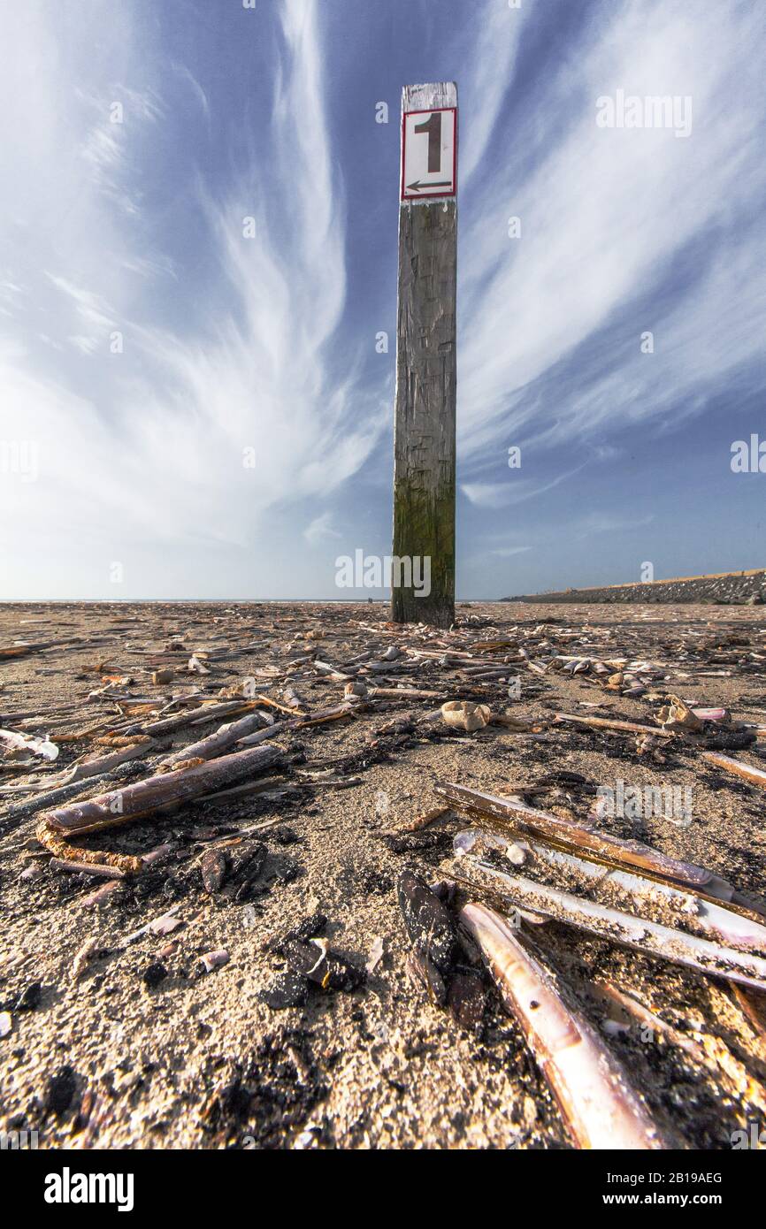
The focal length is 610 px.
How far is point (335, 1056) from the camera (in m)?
0.515
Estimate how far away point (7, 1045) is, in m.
0.520
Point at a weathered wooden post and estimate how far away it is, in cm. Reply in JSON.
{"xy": [425, 362], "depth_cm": 183.2}
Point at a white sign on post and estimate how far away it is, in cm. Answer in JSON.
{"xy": [429, 153], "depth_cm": 185.0}
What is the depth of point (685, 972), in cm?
55.2
